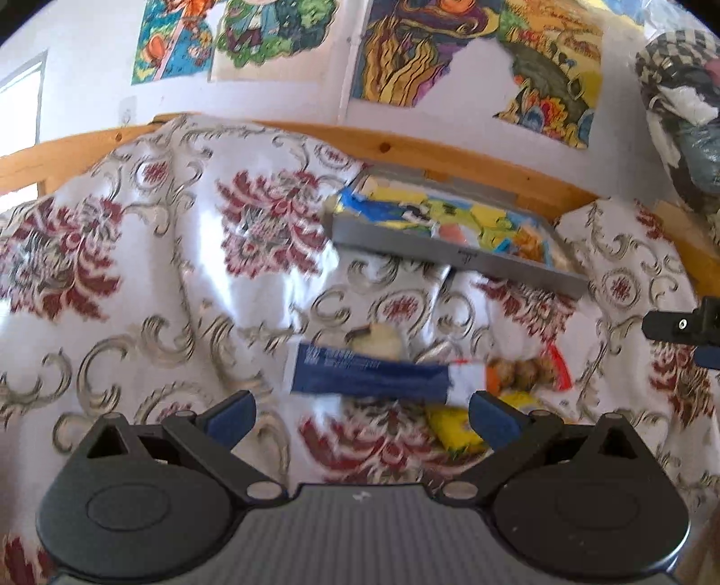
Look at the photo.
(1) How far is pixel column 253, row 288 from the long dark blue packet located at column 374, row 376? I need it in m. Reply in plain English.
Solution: The estimated distance from the long dark blue packet located at column 374, row 376 to pixel column 253, row 288 is 0.150m.
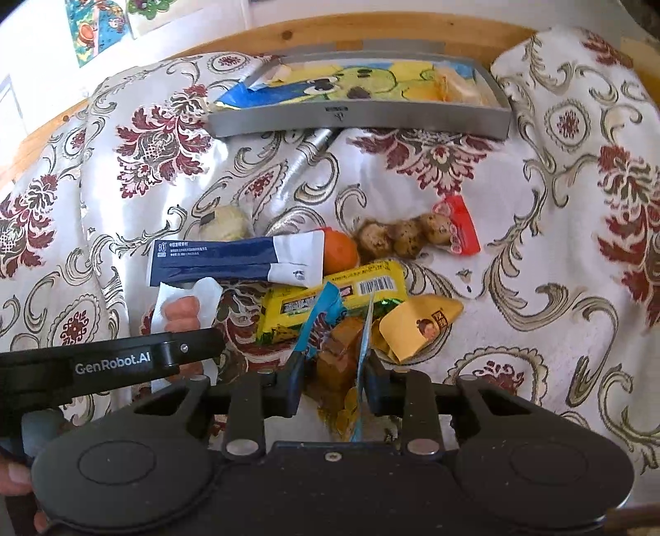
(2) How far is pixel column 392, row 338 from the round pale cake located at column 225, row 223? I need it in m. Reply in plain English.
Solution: The estimated distance from the round pale cake located at column 225, row 223 to pixel column 392, row 338 is 0.173m.
